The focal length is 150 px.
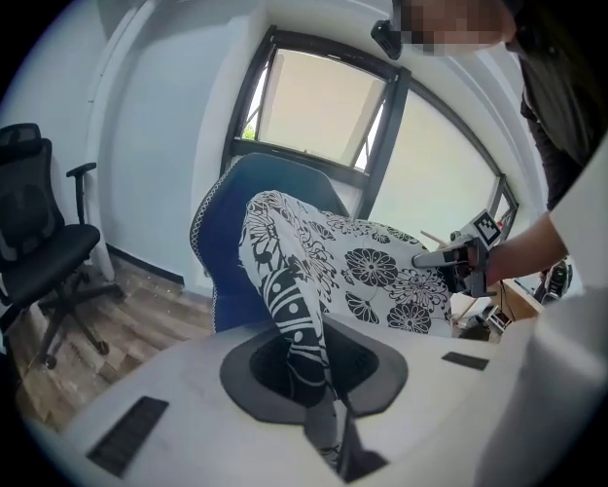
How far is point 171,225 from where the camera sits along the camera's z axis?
742 millimetres

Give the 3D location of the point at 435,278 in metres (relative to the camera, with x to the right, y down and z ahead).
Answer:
(0.255, 0.068, 0.225)

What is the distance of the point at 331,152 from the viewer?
0.97 meters

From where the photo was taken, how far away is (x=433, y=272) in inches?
9.08

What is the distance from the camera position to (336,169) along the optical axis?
104.2 cm

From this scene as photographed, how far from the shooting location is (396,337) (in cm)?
6.2

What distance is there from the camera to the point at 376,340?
64 millimetres

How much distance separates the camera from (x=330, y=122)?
0.81 m

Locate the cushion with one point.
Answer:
[313,277]

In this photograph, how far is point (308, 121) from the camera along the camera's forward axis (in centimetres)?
80.7

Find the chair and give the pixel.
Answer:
[227,247]

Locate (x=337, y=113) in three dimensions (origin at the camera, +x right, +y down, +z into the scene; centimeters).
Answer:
(21.9, -86.6, 77.2)
